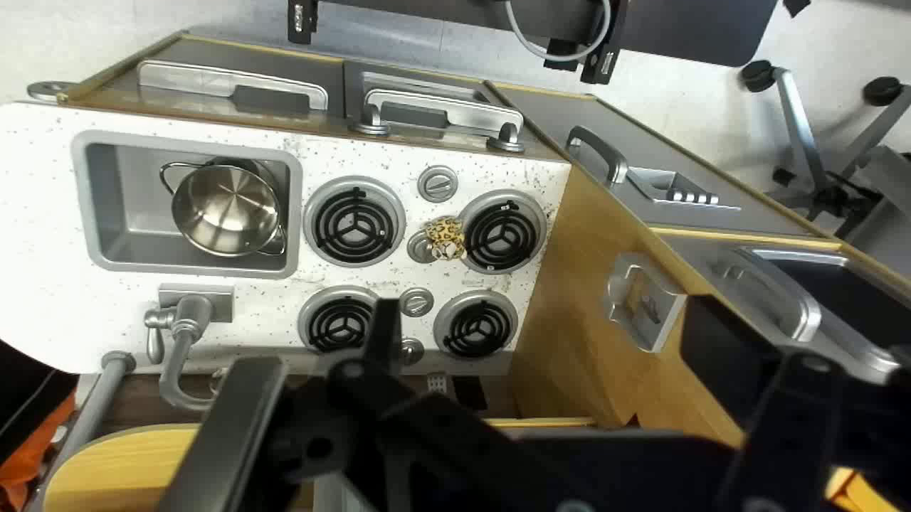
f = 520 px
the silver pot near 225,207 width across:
13.1 centimeters
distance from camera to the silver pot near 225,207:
66.9 centimeters
